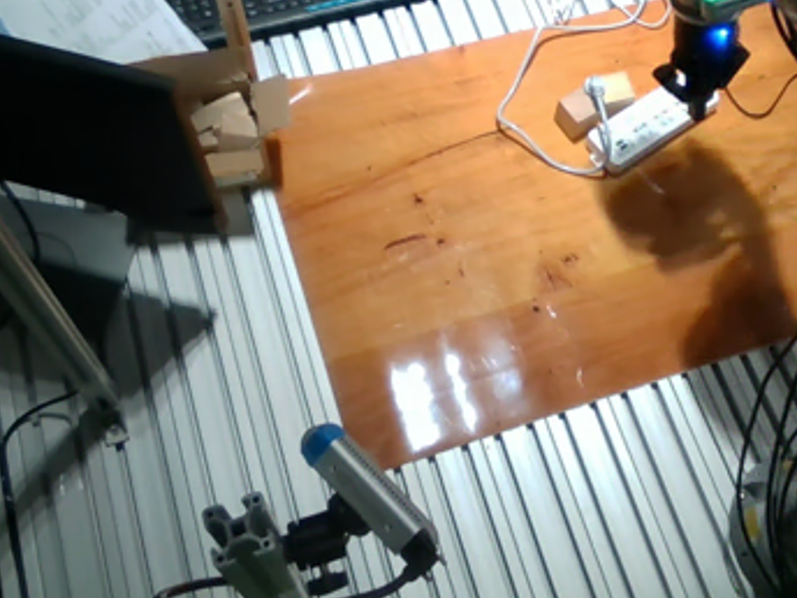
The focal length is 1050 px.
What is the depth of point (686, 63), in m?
1.259
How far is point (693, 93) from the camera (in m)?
1.298
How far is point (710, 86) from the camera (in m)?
1.306
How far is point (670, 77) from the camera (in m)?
1.262
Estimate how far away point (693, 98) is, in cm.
130.4
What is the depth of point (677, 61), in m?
1.255
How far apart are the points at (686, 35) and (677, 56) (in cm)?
4.0
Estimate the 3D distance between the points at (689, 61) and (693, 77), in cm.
3.0
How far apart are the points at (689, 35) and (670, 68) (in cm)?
5.4
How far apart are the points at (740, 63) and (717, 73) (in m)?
0.036
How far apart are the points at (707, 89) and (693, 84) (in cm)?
3.5
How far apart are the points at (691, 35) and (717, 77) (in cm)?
8.9
